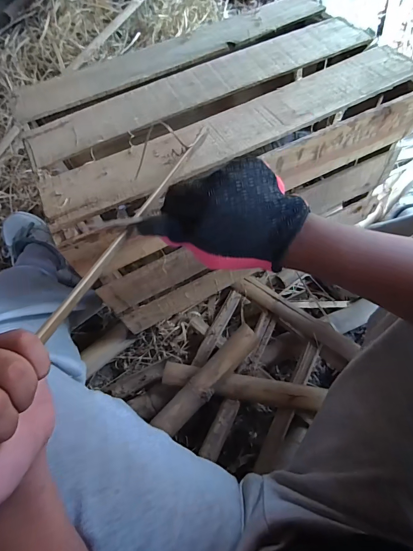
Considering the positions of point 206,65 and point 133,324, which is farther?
point 133,324

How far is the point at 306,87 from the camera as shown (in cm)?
48.7

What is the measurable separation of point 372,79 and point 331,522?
22.87 inches

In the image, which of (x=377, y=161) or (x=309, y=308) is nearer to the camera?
(x=377, y=161)

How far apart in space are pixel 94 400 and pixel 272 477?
0.261m

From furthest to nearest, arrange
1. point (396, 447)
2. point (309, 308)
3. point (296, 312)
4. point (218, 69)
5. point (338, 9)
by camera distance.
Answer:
point (338, 9) → point (309, 308) → point (296, 312) → point (218, 69) → point (396, 447)

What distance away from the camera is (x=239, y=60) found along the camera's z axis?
53.3 centimetres

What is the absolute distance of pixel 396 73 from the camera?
1.574 feet

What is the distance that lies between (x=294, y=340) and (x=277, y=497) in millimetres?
328

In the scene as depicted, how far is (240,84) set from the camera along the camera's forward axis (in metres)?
0.509

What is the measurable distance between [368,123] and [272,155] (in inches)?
6.64

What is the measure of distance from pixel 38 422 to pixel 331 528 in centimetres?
31.1

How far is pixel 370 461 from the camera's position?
0.363 m

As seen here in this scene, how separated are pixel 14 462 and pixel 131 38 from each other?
1.116m

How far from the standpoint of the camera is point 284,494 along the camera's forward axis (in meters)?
0.419

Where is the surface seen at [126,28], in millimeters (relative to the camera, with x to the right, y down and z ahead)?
(-243, -753, 977)

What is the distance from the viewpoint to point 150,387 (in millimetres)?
689

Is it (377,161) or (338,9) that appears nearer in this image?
(377,161)

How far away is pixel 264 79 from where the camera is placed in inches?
20.05

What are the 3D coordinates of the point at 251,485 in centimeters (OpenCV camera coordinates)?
(6.0, 27.7, 45.8)

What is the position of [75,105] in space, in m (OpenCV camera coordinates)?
(-0.213, -0.278, 0.532)

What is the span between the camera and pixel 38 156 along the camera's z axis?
0.474m

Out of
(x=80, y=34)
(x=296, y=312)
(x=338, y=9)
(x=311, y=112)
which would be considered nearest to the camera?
(x=311, y=112)
